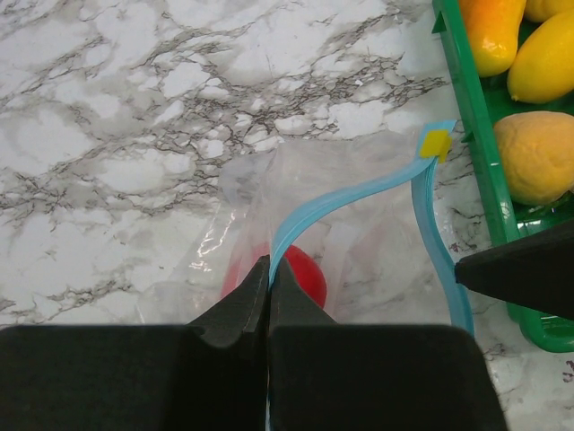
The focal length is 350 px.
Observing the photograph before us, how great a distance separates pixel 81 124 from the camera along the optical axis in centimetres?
42.2

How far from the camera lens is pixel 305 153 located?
0.370m

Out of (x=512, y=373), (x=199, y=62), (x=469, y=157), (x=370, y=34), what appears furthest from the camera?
(x=199, y=62)

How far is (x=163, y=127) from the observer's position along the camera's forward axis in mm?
403

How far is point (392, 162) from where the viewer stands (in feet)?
1.155

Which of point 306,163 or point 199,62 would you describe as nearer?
point 306,163

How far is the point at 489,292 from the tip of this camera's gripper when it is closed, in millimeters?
99

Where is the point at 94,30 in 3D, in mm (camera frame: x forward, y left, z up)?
(445, 250, 242)

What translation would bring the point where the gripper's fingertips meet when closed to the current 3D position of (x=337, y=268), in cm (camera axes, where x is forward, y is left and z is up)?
(19.6, -5.3, -2.8)

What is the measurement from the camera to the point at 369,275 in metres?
0.340

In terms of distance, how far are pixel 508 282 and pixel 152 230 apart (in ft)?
1.106

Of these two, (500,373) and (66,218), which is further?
(66,218)

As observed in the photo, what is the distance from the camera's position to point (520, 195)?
0.288 meters

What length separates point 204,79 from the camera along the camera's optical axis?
16.02 inches

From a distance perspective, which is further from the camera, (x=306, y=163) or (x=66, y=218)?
(x=66, y=218)

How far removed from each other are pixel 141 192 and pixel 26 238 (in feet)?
0.492

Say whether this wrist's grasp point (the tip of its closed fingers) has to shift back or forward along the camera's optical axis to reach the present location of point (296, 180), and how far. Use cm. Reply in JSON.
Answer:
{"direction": "forward", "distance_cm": 21.5}

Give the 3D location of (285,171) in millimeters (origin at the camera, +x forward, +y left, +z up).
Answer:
(368, 5, 50)

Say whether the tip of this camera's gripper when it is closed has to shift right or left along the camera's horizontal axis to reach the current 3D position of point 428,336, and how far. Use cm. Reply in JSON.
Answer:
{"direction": "right", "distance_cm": 2.0}

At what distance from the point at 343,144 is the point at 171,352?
352mm

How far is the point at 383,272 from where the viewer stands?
0.338 metres

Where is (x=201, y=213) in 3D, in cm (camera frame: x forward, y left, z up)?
(37.7, 9.5, 0.7)

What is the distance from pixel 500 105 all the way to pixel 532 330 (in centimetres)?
21.6

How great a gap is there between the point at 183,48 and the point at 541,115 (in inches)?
14.89

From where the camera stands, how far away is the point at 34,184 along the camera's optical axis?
1.366ft

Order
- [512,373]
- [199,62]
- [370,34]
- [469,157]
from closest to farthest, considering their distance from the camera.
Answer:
[512,373] → [469,157] → [370,34] → [199,62]

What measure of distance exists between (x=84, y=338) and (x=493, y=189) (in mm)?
306
